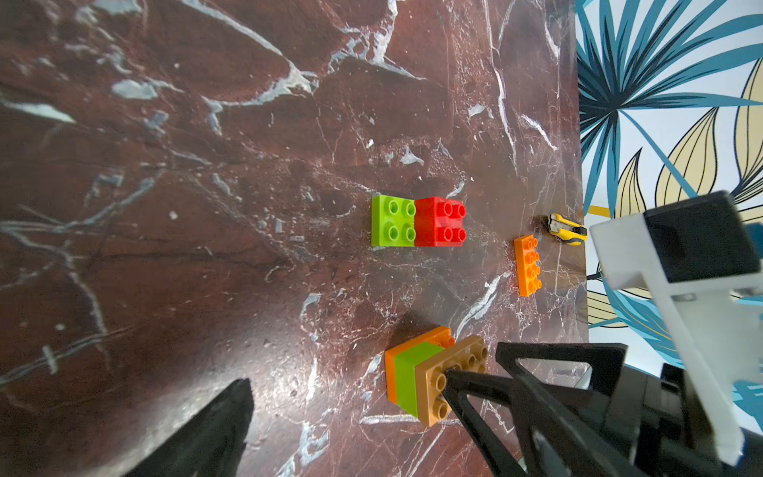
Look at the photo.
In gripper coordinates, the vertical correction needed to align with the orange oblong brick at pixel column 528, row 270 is 8.6 centimeters down.
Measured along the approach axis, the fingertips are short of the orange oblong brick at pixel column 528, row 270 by 20.1 centimeters.
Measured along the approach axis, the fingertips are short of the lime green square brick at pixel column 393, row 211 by 10.5 centimeters.
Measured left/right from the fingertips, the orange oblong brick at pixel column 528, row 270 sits 17.5 centimeters to the right.
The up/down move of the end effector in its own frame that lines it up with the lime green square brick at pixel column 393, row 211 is 2.2 centimeters up.
